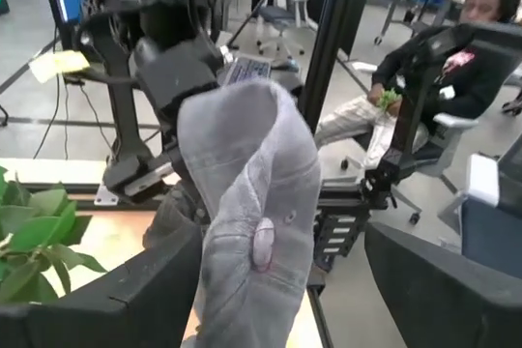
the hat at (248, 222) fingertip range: 1.5 centimeters
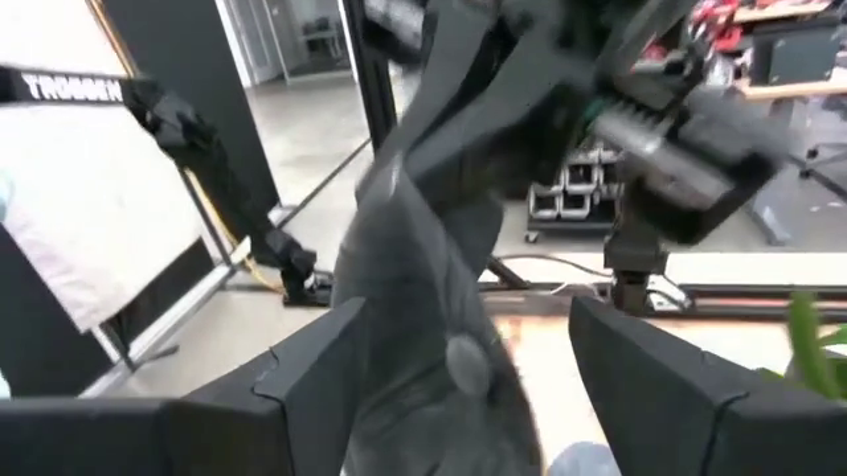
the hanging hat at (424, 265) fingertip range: 2.4 centimeters
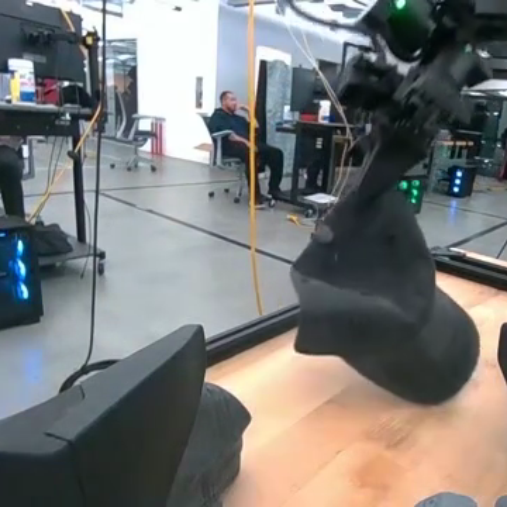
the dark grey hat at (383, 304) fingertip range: 29.3 centimeters
